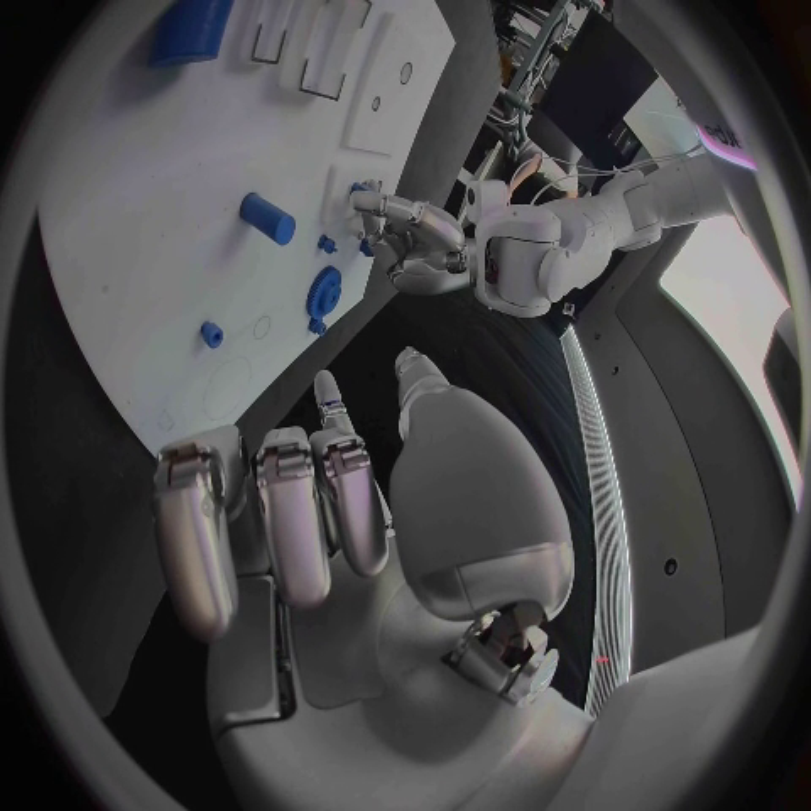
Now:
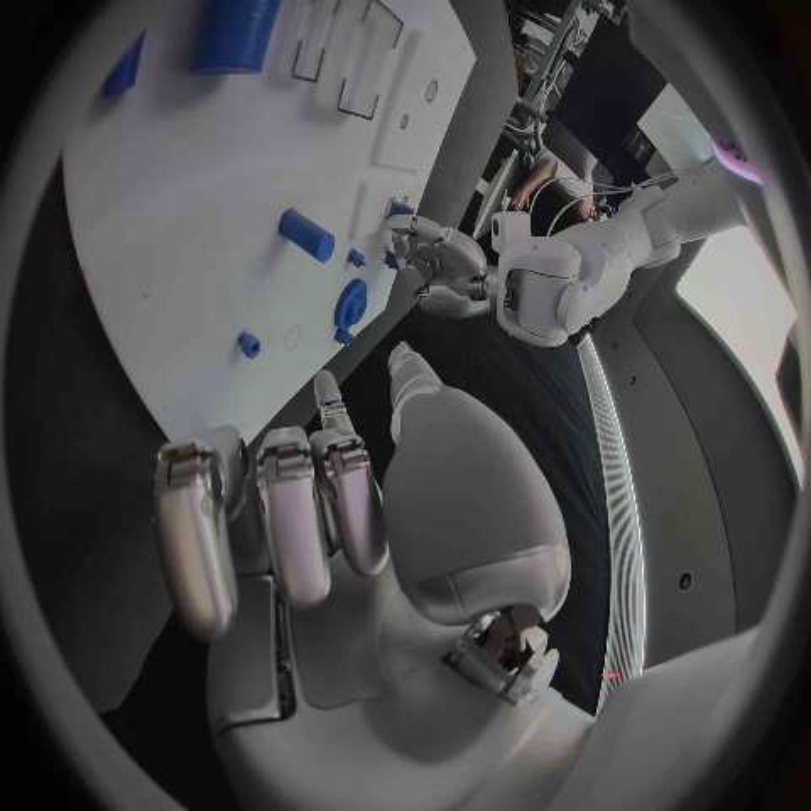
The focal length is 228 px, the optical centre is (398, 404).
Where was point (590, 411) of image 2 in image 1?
[573, 401]
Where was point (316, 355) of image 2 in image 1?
[289, 346]
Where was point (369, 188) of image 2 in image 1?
[339, 172]
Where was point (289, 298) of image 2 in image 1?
[255, 286]
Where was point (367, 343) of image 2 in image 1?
[344, 334]
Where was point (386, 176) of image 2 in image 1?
[357, 160]
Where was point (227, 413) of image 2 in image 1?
[195, 407]
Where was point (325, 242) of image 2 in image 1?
[283, 223]
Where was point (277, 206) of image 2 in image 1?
[239, 192]
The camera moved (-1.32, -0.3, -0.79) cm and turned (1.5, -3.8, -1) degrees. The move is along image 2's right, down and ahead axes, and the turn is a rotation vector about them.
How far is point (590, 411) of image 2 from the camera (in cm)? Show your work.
Match in image 1: (573, 401)
Lens distortion: too large to triangulate
Depth by eye: about 181.7 cm
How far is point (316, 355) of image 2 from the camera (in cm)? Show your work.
Match in image 1: (289, 346)
Lens distortion: too large to triangulate
Depth by eye: about 29.3 cm
